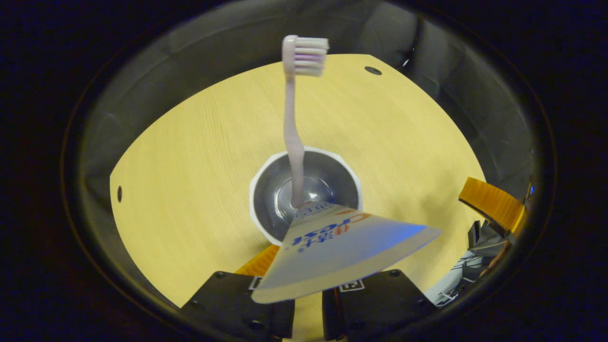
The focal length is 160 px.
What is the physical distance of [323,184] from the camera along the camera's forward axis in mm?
186

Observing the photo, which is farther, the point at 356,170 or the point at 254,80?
the point at 254,80

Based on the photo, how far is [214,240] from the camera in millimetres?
167

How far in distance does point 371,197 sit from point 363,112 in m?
0.172

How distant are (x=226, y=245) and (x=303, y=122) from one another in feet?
0.781

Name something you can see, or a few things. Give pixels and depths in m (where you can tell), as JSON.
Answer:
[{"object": "yellow wooden worktop", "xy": [190, 166], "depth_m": 0.202}, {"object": "pale lilac toothbrush", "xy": [295, 142]}, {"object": "white faceted cup", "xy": [266, 166]}, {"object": "flat white toothpaste tube", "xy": [332, 254]}]

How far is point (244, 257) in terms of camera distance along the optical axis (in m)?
0.163

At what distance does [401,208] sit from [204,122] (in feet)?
1.255

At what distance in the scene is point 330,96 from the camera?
25.4cm

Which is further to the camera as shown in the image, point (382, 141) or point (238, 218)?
point (382, 141)

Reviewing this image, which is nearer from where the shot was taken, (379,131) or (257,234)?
(257,234)

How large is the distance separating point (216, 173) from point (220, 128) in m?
0.093

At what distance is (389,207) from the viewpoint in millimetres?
190

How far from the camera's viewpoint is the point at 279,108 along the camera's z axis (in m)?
0.241

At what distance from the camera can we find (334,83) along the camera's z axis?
0.270m

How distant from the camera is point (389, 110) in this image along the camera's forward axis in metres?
0.249

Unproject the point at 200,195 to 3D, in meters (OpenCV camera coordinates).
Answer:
(-0.155, 0.036, 0.187)

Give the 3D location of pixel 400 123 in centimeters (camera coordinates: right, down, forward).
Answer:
(18.9, -11.2, 24.0)
